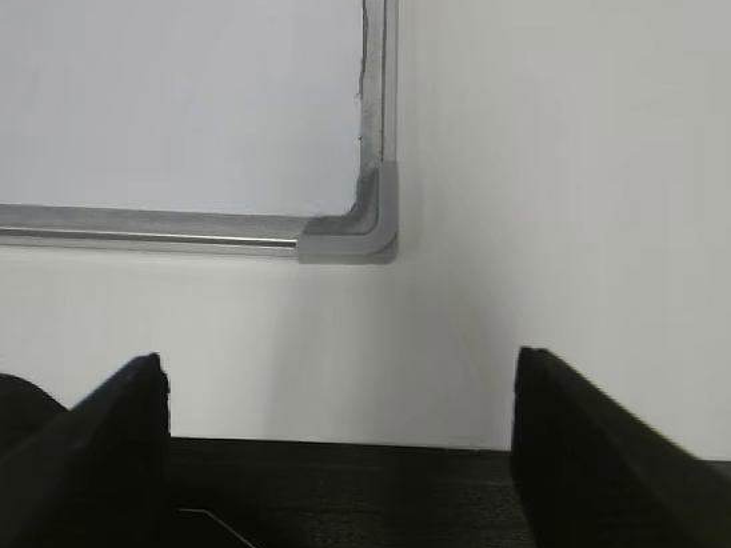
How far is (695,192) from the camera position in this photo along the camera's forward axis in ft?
1.051

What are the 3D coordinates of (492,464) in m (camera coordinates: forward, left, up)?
(0.301, -0.057, -0.086)

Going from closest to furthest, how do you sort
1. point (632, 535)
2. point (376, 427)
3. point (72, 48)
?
point (632, 535) → point (376, 427) → point (72, 48)

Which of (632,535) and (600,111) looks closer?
(632,535)

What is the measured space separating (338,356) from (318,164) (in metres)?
0.093

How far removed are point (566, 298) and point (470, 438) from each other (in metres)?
0.078

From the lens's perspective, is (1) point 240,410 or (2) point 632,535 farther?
(1) point 240,410

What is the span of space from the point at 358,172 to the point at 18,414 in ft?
0.612

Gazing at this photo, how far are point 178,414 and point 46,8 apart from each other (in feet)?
0.727

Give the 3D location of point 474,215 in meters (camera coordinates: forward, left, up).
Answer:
(0.315, -0.052, 0.028)

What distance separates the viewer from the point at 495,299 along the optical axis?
0.998 feet

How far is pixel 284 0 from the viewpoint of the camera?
0.339 m

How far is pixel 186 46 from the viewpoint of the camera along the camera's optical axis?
0.331m

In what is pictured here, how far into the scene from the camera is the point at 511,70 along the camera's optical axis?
337 mm

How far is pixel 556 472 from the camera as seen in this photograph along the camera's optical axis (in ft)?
0.340

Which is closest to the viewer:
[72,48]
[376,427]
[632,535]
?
[632,535]

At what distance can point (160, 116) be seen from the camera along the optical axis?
0.320m

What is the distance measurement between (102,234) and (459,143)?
0.176 m

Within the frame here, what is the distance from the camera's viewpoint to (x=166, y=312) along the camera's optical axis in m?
0.298

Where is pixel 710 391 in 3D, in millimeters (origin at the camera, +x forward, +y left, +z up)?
(296, -151, -51)

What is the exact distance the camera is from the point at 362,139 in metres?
0.317

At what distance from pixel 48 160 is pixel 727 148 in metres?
0.330

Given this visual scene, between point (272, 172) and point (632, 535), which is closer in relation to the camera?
point (632, 535)
